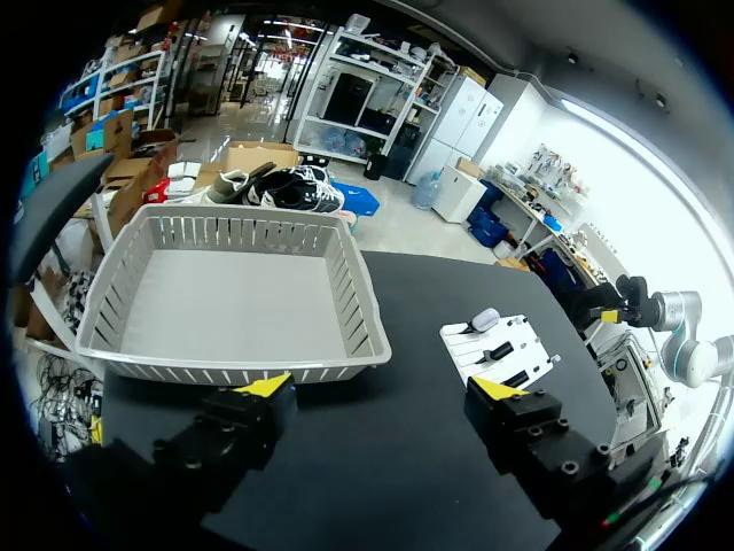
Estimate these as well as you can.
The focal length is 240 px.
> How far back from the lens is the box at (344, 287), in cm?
32.7
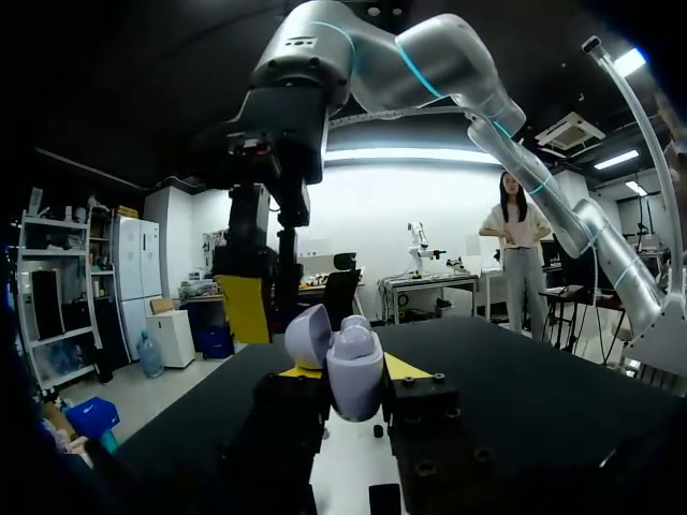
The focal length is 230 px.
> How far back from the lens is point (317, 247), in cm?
312.9
